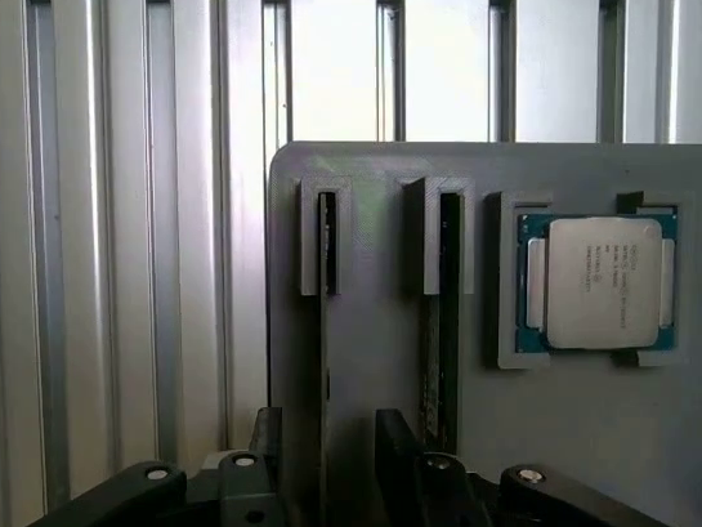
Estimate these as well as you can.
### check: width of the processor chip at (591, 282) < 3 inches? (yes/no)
yes

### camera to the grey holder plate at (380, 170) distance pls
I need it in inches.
~6.7 inches

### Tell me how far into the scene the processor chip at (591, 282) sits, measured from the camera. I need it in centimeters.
~16.0 centimeters

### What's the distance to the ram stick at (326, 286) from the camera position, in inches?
~6.0 inches

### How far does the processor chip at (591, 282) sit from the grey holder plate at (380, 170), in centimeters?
~7.6 centimeters

